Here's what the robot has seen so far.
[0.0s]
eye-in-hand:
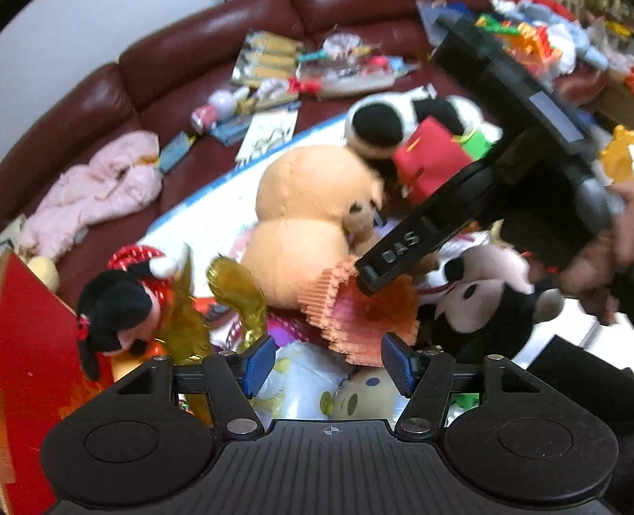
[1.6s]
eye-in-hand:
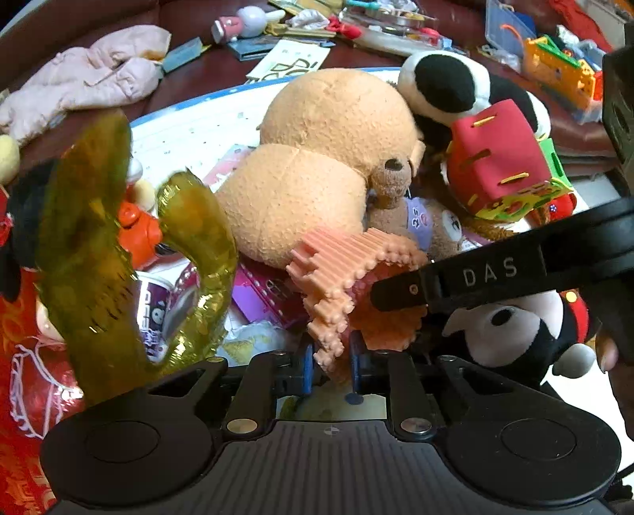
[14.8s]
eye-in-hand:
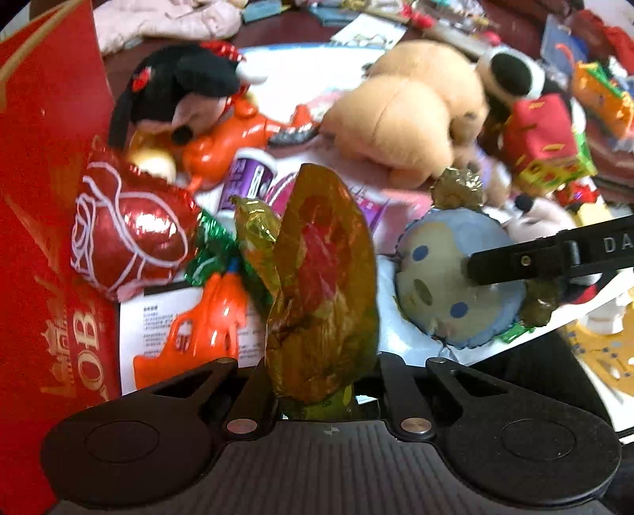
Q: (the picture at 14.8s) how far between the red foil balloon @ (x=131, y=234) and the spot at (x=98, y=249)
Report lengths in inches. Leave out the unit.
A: 1.2
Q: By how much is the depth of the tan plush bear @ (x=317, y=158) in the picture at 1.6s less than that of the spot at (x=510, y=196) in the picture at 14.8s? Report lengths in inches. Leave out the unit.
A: 4.9
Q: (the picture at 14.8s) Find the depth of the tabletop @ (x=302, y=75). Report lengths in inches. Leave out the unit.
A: 15.5
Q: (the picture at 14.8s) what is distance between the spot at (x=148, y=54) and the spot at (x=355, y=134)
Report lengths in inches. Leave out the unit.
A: 24.3
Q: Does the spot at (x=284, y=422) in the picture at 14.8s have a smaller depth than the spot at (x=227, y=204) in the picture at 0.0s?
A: Yep
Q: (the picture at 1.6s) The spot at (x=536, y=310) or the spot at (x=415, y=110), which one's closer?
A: spot at (x=536, y=310)
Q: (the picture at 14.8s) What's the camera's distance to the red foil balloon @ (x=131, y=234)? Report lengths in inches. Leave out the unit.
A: 6.9
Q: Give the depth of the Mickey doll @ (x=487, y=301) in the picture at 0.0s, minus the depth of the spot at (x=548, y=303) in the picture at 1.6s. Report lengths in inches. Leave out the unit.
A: 1.6
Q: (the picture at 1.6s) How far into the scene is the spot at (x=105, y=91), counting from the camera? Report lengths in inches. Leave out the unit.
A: 17.4
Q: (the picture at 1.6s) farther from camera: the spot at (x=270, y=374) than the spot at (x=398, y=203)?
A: Nope
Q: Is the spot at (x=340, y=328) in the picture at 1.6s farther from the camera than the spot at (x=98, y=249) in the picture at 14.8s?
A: Nope
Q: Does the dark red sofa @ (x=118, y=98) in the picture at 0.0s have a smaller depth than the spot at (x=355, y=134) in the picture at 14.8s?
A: Nope
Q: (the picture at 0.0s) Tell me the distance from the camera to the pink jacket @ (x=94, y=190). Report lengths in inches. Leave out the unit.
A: 26.8
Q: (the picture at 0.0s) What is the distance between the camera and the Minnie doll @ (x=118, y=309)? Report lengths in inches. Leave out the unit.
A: 8.6
